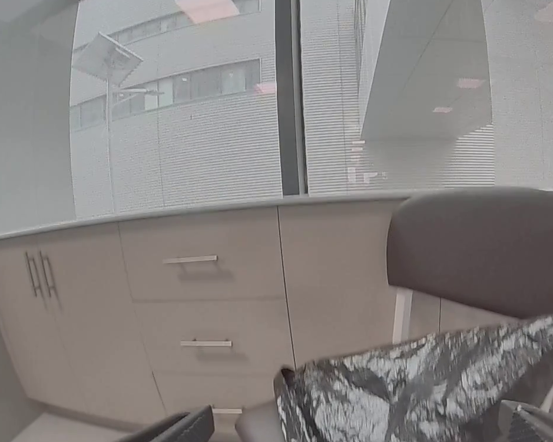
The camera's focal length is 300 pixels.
Query: What's the z-distance of pixel (391, 280) from the camera?
Result: 59.9 centimeters.
Query: Between pixel (343, 220) and pixel (209, 82), what's the distance?
Result: 87.0 centimeters.
Query: For this image, determine the depth of pixel (510, 360).
Result: 23.6 centimeters.
Query: How much distance separates the camera from pixel (251, 292)?
Result: 74.6 centimeters.
